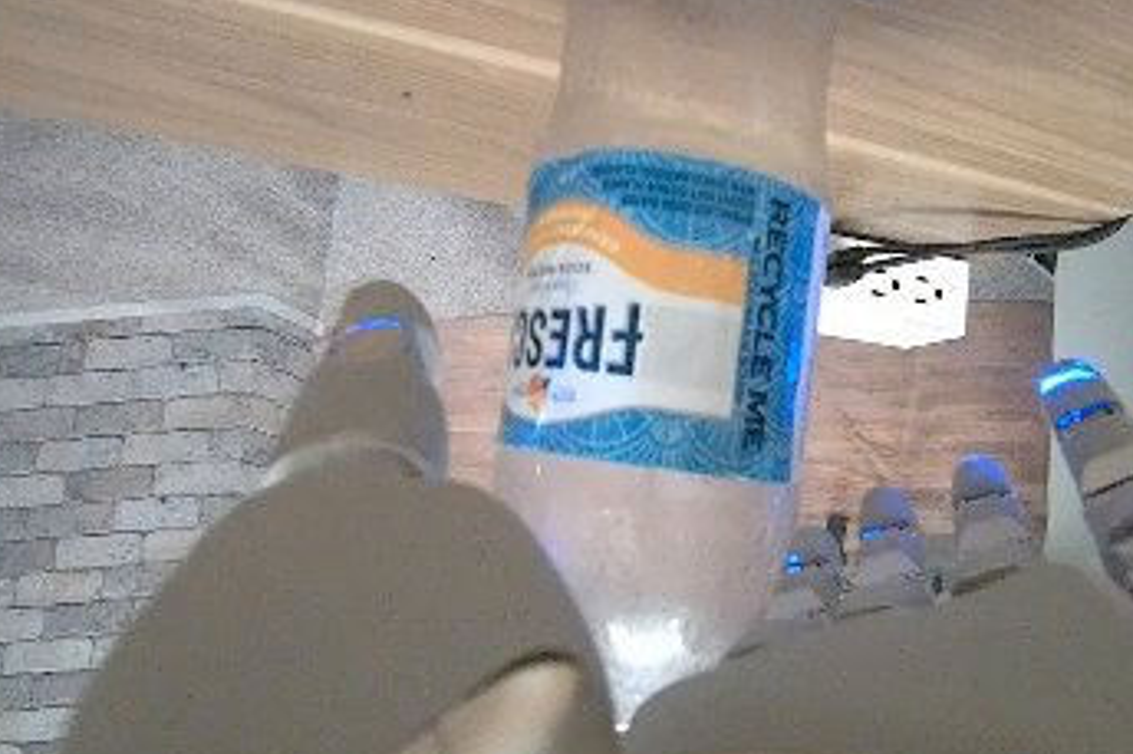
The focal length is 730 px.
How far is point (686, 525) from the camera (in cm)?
13.1
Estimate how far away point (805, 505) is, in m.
0.580
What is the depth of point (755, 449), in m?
0.133
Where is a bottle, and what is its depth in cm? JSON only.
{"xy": [680, 225], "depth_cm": 12.8}
